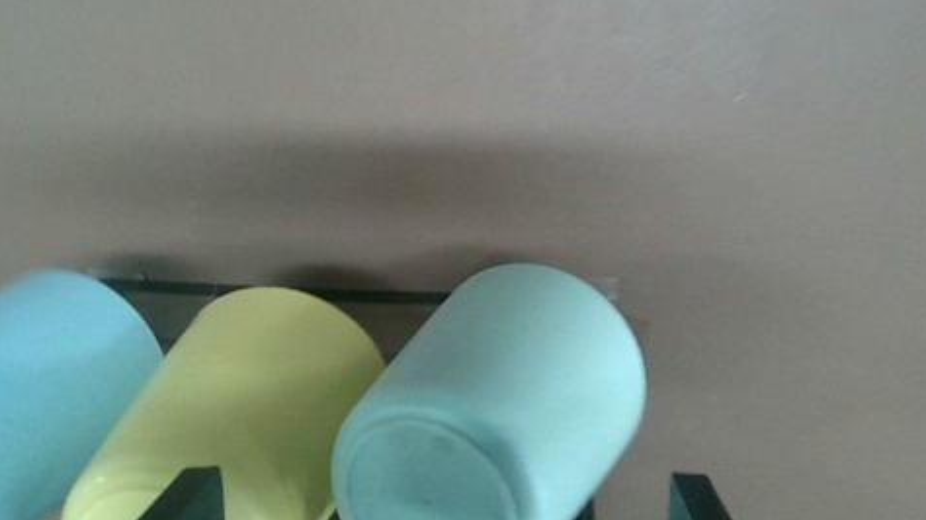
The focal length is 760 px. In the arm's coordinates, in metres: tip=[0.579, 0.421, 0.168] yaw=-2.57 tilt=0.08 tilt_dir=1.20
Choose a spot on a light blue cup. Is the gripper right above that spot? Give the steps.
Light blue cup: pixel (487, 434)
Going straight down, the gripper lands at: (460, 455)
Error right in the picture ≈ 0.006 m
Error up in the picture ≈ 0.006 m
Picture right, in the arm's axes = (cos(yaw), sin(yaw)) = (cos(-2.57), sin(-2.57)) = (-0.841, -0.541)
Picture up, in the arm's axes = (-sin(yaw), cos(yaw)) = (0.541, -0.841)
Move = error right × picture right + error up × picture up = 0.006 × (-0.841, -0.541) + 0.006 × (0.541, -0.841) = (-0.002, -0.008) m
Target = tip + move = (0.579, 0.421) + (-0.002, -0.008) = (0.577, 0.413) m
Distance to move = √((-0.002)² + (-0.008)²) = 0.008 m
Lined up (within 0.02 m)? 0.008 < 0.02, so yes
